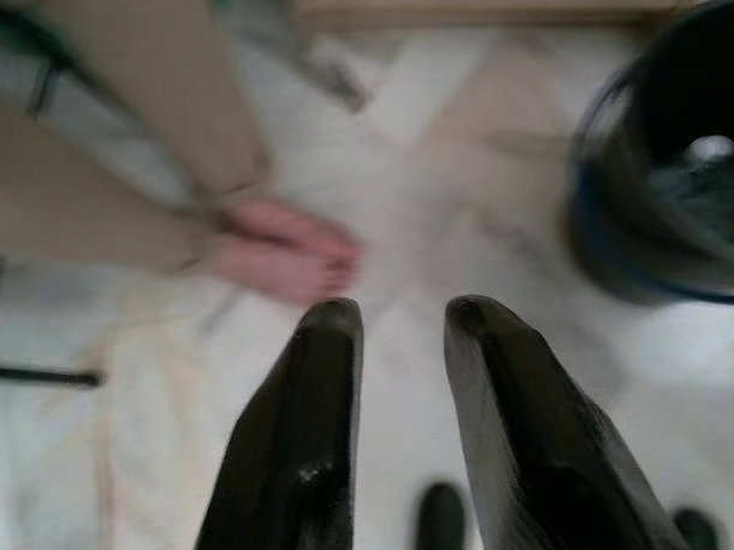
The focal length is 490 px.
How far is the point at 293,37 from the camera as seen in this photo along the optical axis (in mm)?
848

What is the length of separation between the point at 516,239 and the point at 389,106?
0.30 metres

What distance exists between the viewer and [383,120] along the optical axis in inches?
31.61

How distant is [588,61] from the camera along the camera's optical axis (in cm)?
81.2

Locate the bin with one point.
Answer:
(664,195)

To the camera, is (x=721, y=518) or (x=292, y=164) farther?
(x=292, y=164)

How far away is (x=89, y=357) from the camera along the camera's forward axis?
758 mm

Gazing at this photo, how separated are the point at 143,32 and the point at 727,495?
81.1cm

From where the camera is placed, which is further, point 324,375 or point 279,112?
point 279,112

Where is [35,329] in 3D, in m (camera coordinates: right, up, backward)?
(-0.541, -0.089, -0.787)

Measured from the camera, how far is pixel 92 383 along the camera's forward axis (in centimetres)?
72.9

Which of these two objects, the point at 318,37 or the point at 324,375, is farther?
the point at 318,37

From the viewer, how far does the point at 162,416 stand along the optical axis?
2.311 feet

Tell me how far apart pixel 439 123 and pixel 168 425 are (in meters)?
0.63

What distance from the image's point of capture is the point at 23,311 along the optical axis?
79.8 cm

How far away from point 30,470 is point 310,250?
52.6 centimetres

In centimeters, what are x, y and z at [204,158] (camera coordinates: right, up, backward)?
(-17.2, 12.3, -51.4)

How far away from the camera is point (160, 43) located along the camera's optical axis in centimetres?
36.8
